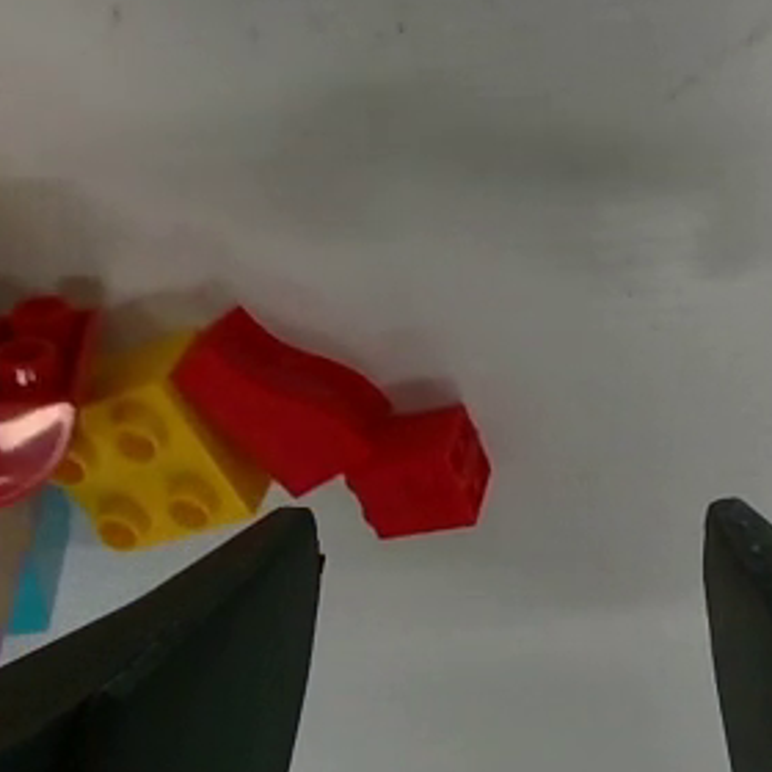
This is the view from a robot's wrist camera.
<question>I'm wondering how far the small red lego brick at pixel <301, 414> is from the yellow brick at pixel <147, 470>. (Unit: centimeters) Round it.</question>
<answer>My estimate is 3 cm.</answer>
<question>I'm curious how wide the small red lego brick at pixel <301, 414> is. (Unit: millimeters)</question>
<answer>I'd estimate 22 mm.</answer>
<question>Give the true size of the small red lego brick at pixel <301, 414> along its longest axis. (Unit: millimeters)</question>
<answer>Estimated 35 mm.</answer>
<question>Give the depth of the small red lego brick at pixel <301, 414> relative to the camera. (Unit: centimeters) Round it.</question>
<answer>It's roughly 19 cm from the lens.</answer>
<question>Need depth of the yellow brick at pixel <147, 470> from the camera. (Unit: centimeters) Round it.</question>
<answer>Looks like 19 cm.</answer>
